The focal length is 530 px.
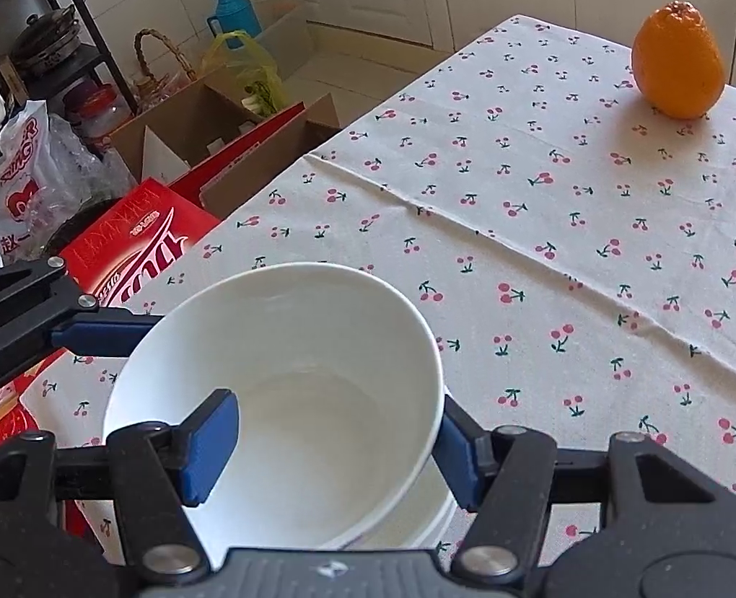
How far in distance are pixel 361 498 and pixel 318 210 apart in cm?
26.8

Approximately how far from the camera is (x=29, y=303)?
0.592 feet

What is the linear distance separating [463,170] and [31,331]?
1.011ft

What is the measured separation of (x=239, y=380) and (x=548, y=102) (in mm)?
363

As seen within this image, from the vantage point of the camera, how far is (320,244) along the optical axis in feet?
1.203

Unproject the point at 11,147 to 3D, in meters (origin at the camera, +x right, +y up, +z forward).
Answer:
(-0.785, 0.333, 0.967)

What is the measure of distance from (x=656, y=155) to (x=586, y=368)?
0.197 m

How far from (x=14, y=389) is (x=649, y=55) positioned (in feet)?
2.407

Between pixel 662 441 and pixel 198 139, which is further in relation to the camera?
pixel 198 139

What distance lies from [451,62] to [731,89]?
0.912 ft

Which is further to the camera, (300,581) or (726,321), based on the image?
(726,321)

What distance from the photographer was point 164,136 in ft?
3.533

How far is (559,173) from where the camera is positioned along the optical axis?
0.364 meters

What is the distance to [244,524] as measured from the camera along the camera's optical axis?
0.505ft

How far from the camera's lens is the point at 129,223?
2.218 feet

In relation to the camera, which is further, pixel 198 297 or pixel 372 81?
pixel 372 81

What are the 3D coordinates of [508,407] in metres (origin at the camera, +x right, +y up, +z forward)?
(0.073, -0.056, 0.267)

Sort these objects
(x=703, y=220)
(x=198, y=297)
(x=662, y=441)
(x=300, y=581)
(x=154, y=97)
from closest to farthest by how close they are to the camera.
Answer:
(x=300, y=581) < (x=198, y=297) < (x=662, y=441) < (x=703, y=220) < (x=154, y=97)

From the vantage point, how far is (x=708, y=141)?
35.5 centimetres

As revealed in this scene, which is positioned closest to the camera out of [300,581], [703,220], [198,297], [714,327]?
[300,581]

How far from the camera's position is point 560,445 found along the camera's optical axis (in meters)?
0.248

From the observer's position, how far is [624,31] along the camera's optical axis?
0.958 m

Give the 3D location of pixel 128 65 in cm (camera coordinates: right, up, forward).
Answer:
(-79.4, 78.3, 155.2)
